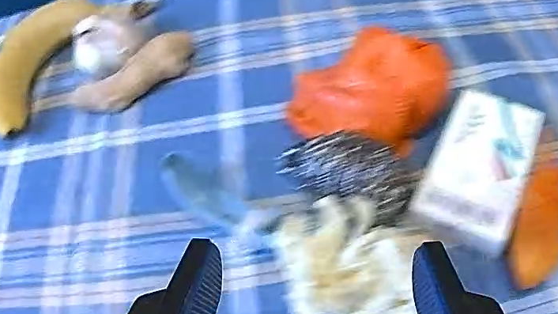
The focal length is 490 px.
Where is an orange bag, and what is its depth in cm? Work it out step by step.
Pixel: (386, 86)
Edges: (303, 74), (445, 100)
Apparent size = sqrt((445 - 303)^2 + (100 - 74)^2) = 144 px
Real size ≈ 8.0 cm
Distance = focal length * real size / apparent size = 490 * 8.0 / 144 = 27.2 cm
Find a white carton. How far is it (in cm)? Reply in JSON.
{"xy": [479, 168], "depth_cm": 23.8}
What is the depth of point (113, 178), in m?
0.269
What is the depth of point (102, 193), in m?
0.262
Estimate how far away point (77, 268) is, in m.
0.231
